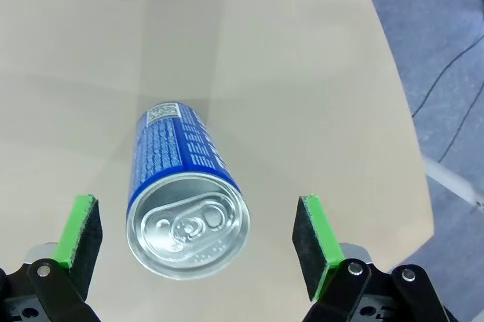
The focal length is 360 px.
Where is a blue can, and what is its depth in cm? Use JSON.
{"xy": [181, 193], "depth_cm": 14.3}
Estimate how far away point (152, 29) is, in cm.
24.9
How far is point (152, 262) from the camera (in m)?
0.145
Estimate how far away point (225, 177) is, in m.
0.146
